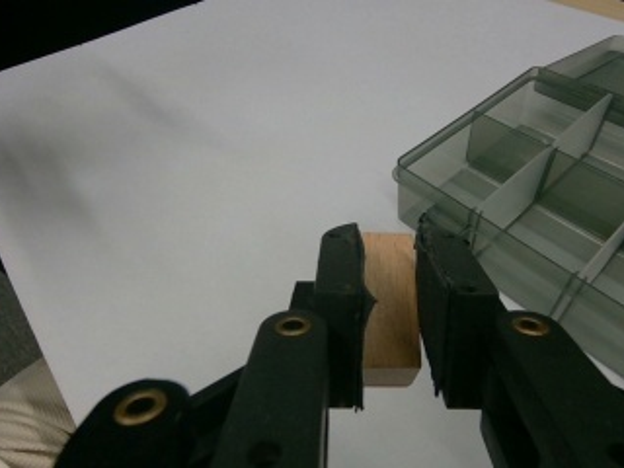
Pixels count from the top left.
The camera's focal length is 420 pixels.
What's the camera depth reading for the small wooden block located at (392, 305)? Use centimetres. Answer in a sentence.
The camera is 9.3 cm from the small wooden block located at (392, 305).
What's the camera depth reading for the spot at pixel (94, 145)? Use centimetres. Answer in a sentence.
The camera is 31.9 cm from the spot at pixel (94, 145).
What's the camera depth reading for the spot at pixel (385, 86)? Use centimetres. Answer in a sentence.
The camera is 32.9 cm from the spot at pixel (385, 86).
